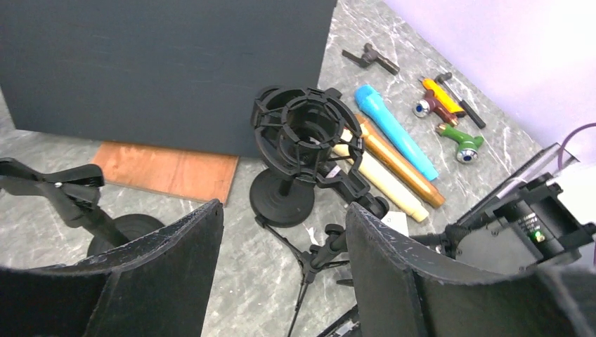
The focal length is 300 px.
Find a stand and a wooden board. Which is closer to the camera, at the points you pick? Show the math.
Stand: at (69, 187), depth ≈ 24.4 cm
Wooden board: at (189, 175), depth ≈ 49.2 cm
Compare the depths: 24.4 < 49.2
Closer to the camera: stand
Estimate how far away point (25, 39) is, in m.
0.39
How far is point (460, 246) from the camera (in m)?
0.29
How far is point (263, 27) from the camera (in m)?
0.40
